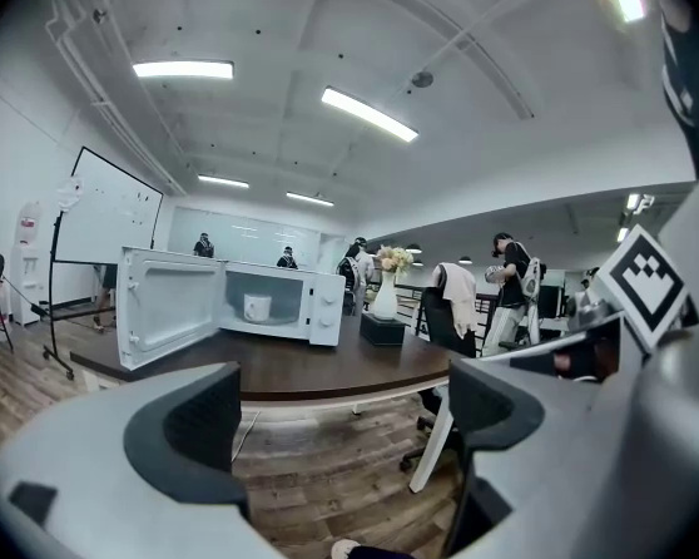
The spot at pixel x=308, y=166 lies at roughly 179.8 in from the camera.
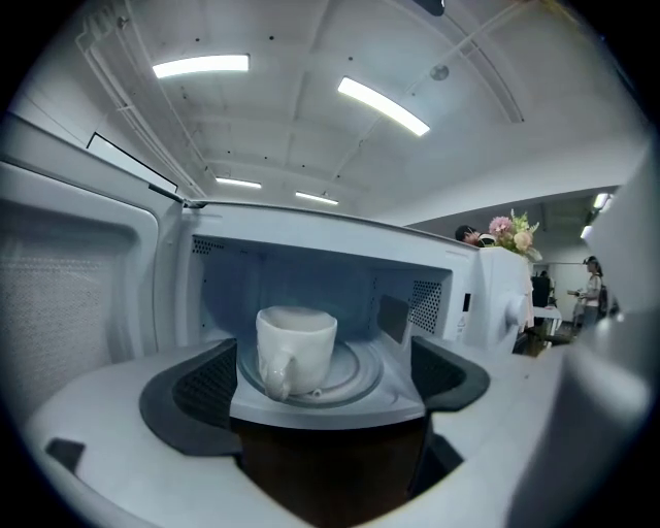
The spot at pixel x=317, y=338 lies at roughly 6.2 in from the camera.
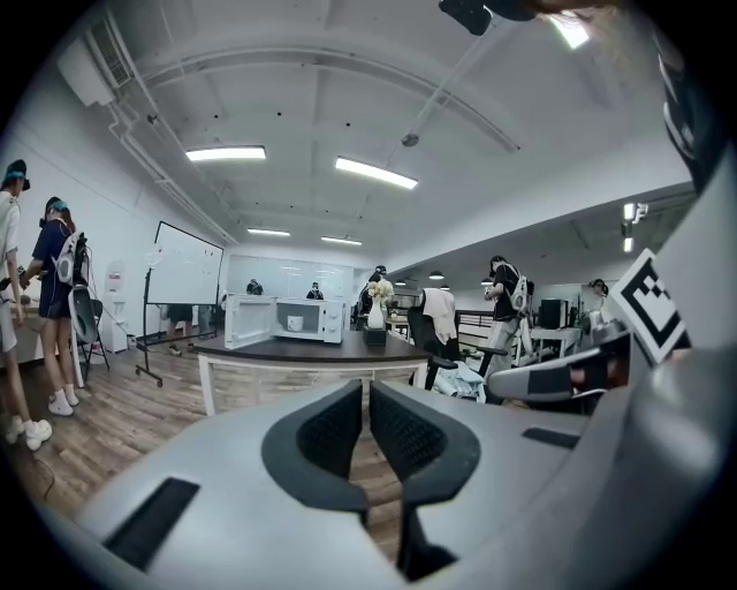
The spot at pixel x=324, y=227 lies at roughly 232.4 in from the camera.
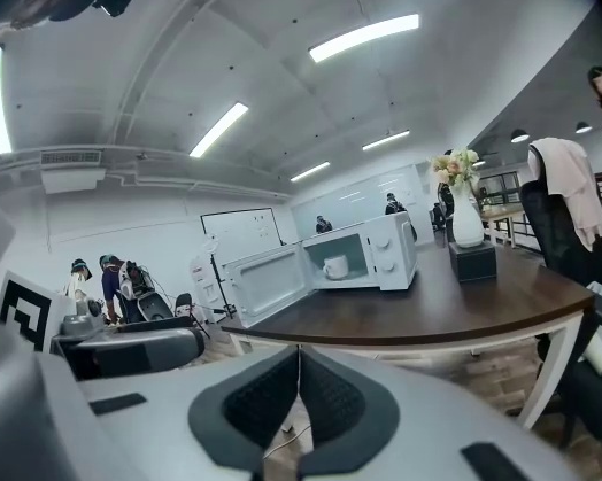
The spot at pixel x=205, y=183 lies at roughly 132.6 in from the camera.
